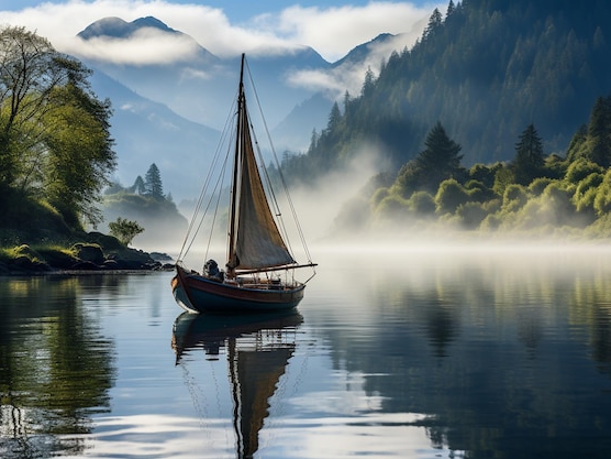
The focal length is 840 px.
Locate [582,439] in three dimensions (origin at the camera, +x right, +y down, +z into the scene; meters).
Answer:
(5.53, 4.19, 16.86)

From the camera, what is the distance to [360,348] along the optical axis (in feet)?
102

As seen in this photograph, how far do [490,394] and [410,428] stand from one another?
4557 millimetres

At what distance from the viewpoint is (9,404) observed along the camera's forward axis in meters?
19.9

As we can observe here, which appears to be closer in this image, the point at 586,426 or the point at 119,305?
the point at 586,426

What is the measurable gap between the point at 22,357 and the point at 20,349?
2.01 m

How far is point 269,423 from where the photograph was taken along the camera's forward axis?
1827 cm

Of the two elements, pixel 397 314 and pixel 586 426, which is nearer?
pixel 586 426

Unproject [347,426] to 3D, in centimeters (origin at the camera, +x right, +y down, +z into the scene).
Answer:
(90, 419, 1795)

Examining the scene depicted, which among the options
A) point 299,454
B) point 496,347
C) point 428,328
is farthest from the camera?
point 428,328

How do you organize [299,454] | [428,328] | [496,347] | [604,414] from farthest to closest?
[428,328] > [496,347] > [604,414] > [299,454]

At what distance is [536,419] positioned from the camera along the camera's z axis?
18655 millimetres

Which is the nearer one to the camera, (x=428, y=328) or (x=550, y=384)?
(x=550, y=384)

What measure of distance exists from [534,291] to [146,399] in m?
45.5

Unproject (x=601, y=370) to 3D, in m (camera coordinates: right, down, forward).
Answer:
(8.90, 4.23, 25.40)

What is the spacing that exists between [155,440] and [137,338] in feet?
59.4

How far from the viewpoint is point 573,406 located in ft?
65.6

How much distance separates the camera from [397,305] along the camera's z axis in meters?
50.4

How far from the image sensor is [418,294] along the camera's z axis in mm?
60036

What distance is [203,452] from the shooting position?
15822mm

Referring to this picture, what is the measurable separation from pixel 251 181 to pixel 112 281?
36091 mm

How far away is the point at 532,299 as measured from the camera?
5323cm

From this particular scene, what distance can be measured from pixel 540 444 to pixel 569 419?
2.37 metres
